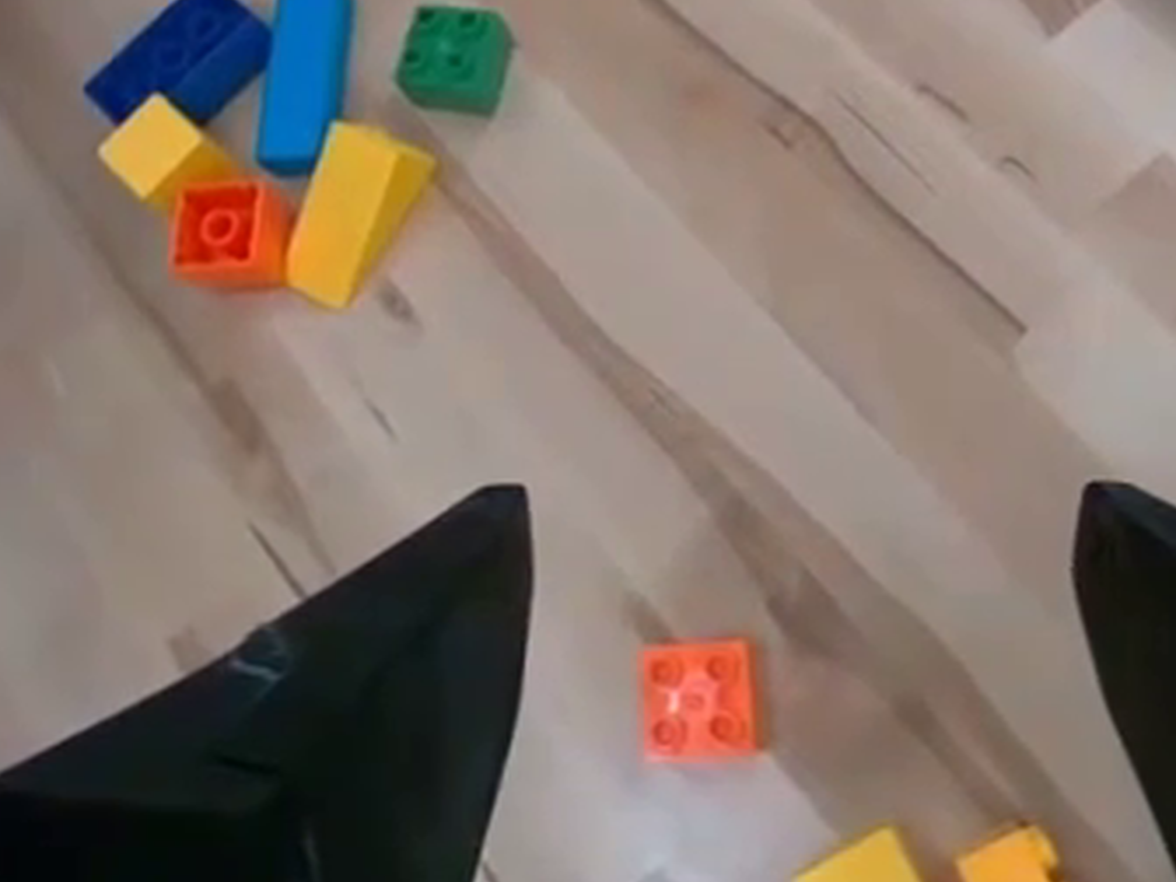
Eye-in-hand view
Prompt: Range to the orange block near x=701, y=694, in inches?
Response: 12.7 in.

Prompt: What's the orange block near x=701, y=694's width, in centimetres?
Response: 3.1 cm.

